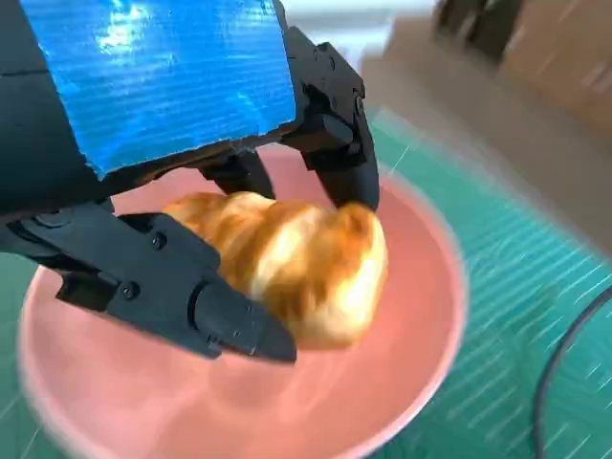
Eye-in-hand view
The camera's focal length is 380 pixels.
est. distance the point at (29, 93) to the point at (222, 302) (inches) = 2.3
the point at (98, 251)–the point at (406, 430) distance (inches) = 8.1
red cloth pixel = no red cloth in view
